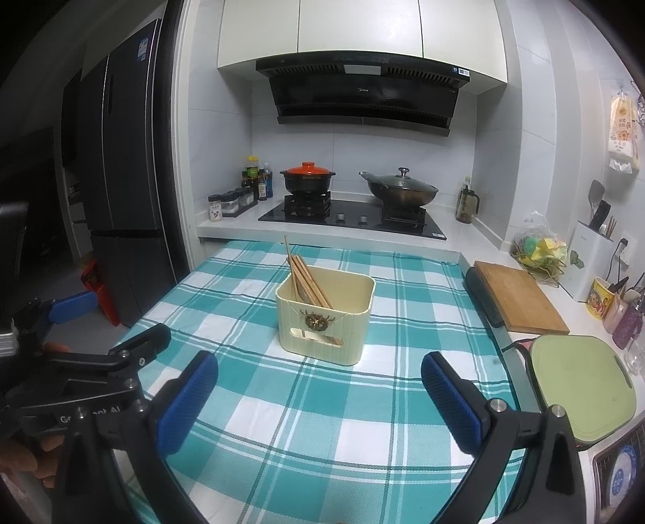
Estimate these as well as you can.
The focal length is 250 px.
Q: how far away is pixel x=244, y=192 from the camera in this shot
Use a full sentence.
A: From the viewpoint of this photo, pixel x=244, y=192 is 43.0 in away.
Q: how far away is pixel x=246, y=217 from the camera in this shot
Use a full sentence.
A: From the viewpoint of this photo, pixel x=246, y=217 is 39.9 in away.
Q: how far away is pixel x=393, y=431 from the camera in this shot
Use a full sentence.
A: From the viewpoint of this photo, pixel x=393, y=431 is 12.3 in away.
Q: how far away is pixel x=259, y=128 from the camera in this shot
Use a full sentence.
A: From the viewpoint of this photo, pixel x=259, y=128 is 47.1 in away.
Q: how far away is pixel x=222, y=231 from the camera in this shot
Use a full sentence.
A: From the viewpoint of this photo, pixel x=222, y=231 is 35.8 in away.
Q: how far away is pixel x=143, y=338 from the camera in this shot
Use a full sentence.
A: From the viewpoint of this photo, pixel x=143, y=338 is 4.6 in away.
